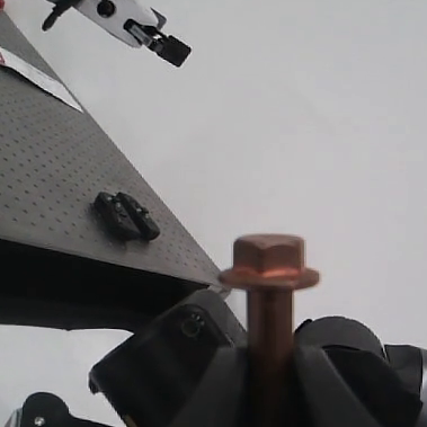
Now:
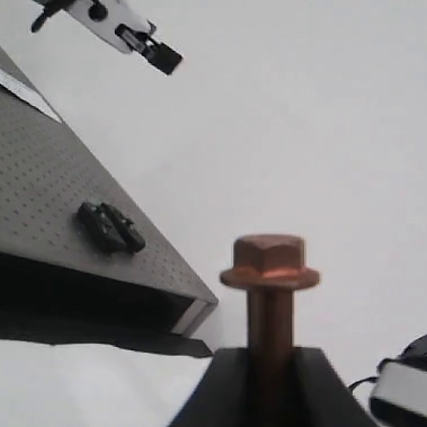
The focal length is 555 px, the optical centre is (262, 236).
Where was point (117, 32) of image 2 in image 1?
[126, 26]
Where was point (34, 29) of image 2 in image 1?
[45, 28]
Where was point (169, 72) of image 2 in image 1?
[179, 64]
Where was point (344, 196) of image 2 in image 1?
[354, 184]
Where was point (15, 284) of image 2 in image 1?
[33, 272]
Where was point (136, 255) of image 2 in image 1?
[151, 242]
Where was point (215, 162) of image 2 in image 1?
[230, 151]
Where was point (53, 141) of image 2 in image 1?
[74, 131]
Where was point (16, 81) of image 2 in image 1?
[40, 73]
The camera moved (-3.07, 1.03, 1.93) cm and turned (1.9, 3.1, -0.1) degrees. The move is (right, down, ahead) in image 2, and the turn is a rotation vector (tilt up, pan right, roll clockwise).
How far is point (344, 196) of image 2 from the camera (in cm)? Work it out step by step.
Same point in image 1: (354, 184)
Lens distortion: small
With the camera's turn undone = (354, 184) rotated by (-1.9, -3.1, 0.1) degrees = (323, 203)
Parallax in x = 323 - 344 = -21 px
Pixels from centre = 323 - 262 = 61 px
Depth = (focal length * move right - pixels from centre * move ahead) / parallax = (555 * (-3.07) - 61 * 1.93) / (-21) = (-1703.85 - 117.73) / (-21) = -1821.58 / (-21) = 86.7 cm
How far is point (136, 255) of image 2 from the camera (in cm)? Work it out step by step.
Same point in image 1: (151, 242)
Lens distortion: small
With the camera's turn undone = (151, 242) rotated by (-1.9, -3.1, 0.1) degrees = (119, 260)
Parallax in x = 119 - 136 = -17 px
Pixels from centre = 119 - 262 = -143 px
Depth = (focal length * move right - pixels from centre * move ahead) / parallax = (555 * (-3.07) - (-143) * 1.93) / (-17) = (-1703.85 - (-275.99)) / (-17) = -1427.86 / (-17) = 84.0 cm
